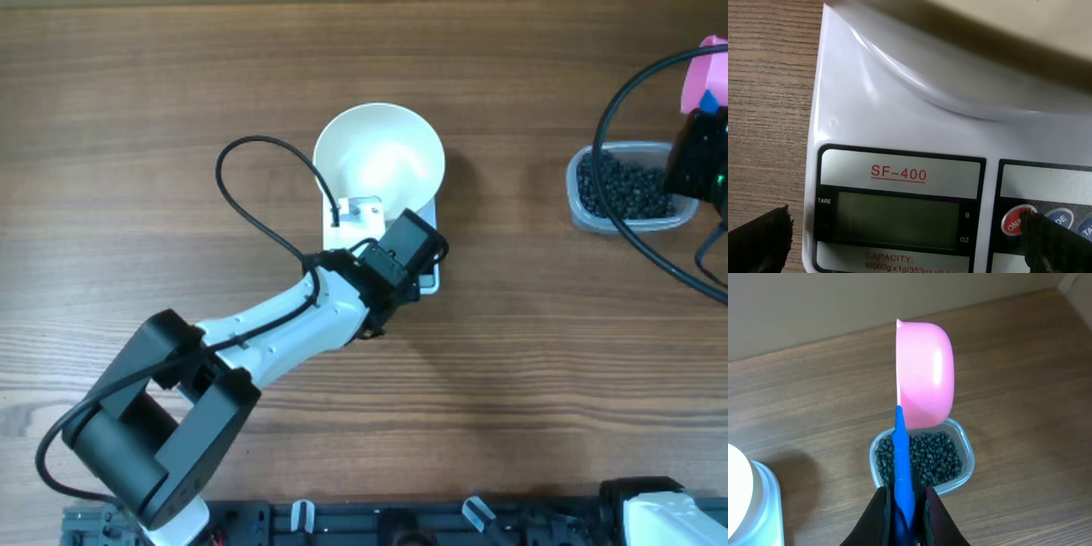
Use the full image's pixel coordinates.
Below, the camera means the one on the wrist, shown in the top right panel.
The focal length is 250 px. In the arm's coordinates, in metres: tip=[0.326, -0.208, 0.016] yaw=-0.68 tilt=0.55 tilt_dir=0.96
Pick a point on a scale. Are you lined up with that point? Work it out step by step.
Scale: at (894, 121)
Going straight down, the gripper lands at: (908, 220)
Offset right in the picture ~ -0.006 m
Offset up in the picture ~ 0.040 m
Picture right, in the arm's axes = (cos(yaw), sin(yaw)) = (cos(-0.68), sin(-0.68)) = (0.778, -0.629)
Picture up, in the arm's axes = (-sin(yaw), cos(yaw)) = (0.629, 0.778)
Move = offset right * picture right + offset up * picture up = -0.006 * (0.778, -0.629) + 0.040 * (0.629, 0.778) = (0.020, 0.035) m
New position = tip + move = (0.326, -0.208) + (0.020, 0.035) = (0.346, -0.173) m
Length of the move = sqrt(0.020**2 + 0.035**2) = 0.040 m
Lined up (within 0.02 m)? 0.040 >= 0.02, so no
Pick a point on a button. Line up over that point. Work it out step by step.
Button: at (1015, 222)
Going straight down, the gripper lands at: (908, 220)
Offset right in the picture ~ 0.043 m
Offset up in the picture ~ 0.000 m
Picture right, in the arm's axes = (cos(yaw), sin(yaw)) = (cos(-0.68), sin(-0.68)) = (0.778, -0.629)
Picture up, in the arm's axes = (-sin(yaw), cos(yaw)) = (0.629, 0.778)
Move = offset right * picture right + offset up * picture up = 0.043 * (0.778, -0.629) + 0.000 * (0.629, 0.778) = (0.033, -0.027) m
New position = tip + move = (0.326, -0.208) + (0.033, -0.027) = (0.359, -0.235) m
Length of the move = sqrt(0.033**2 + (-0.027)**2) = 0.043 m
Lined up already (within 0.02 m)? 0.043 >= 0.02, so no
